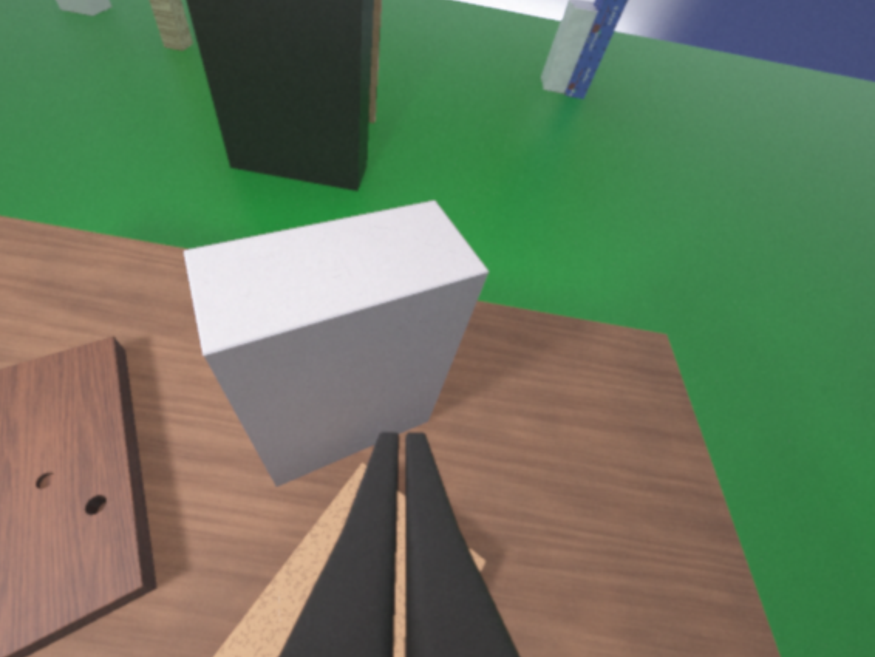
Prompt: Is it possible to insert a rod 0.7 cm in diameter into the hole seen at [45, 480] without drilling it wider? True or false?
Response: true

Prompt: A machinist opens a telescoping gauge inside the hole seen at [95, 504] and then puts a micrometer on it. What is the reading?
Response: 1.2 cm

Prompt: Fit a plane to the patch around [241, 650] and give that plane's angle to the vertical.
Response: 90 deg

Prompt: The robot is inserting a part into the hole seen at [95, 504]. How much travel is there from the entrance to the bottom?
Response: 1.7 cm

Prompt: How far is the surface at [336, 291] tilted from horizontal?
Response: 0 deg

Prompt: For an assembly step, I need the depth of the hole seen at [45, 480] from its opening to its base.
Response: 0.6 cm

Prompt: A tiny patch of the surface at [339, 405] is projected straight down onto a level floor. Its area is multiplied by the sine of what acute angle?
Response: 0 deg

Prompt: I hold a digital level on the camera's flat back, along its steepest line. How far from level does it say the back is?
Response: 36 deg

